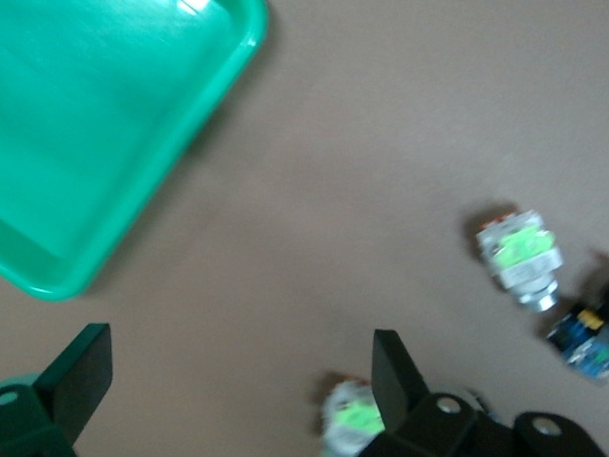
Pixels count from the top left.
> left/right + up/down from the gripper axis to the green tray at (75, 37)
left: 11.5 cm, up: 14.6 cm
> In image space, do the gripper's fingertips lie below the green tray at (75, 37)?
yes
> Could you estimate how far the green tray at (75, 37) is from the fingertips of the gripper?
22.7 cm
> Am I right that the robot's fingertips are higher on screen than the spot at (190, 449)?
yes
